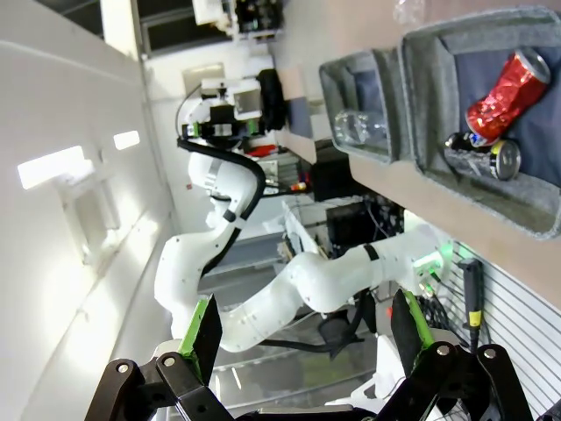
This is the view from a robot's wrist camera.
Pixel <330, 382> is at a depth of 3.34 m.
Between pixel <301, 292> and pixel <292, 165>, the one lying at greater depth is pixel <292, 165>.
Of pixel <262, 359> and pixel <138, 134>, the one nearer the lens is pixel <262, 359>.
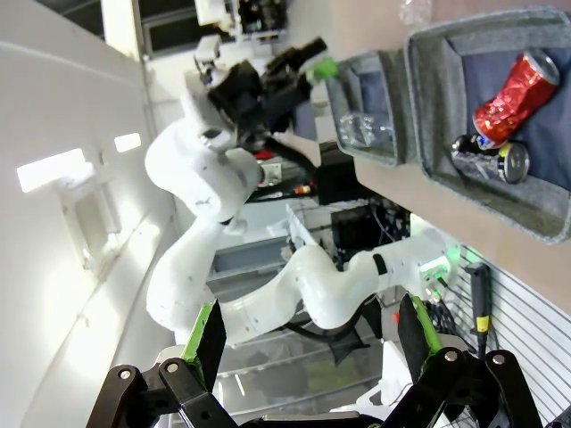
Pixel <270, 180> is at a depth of 2.12 m.
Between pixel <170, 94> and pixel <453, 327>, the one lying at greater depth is pixel <170, 94>.
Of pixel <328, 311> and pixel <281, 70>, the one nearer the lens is pixel <281, 70>.
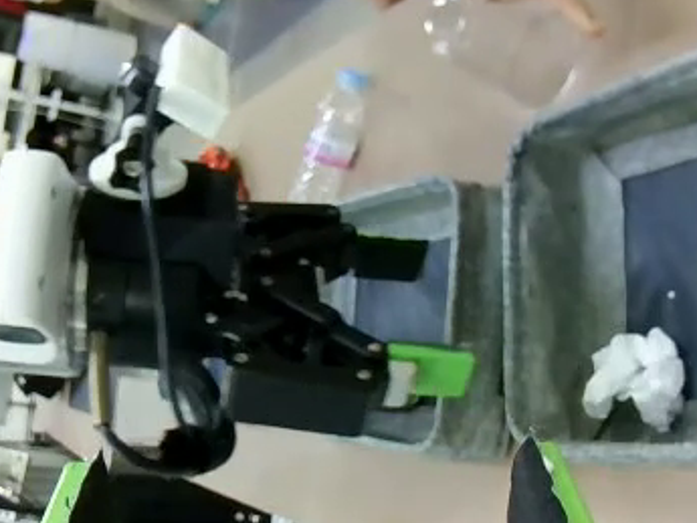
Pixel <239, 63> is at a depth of 3.48 m.
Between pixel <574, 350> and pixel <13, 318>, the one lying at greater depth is pixel <574, 350>.
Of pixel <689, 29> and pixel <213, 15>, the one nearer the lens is pixel <689, 29>.
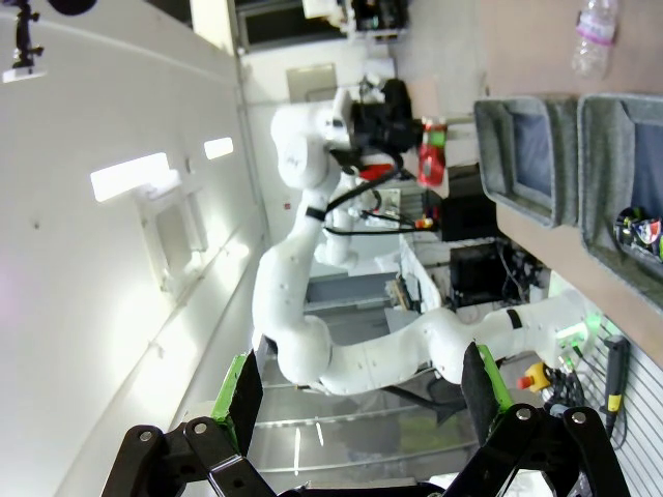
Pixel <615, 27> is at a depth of 0.33 m.
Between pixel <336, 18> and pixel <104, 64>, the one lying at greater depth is pixel <336, 18>.
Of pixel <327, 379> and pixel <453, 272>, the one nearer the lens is pixel <327, 379>.
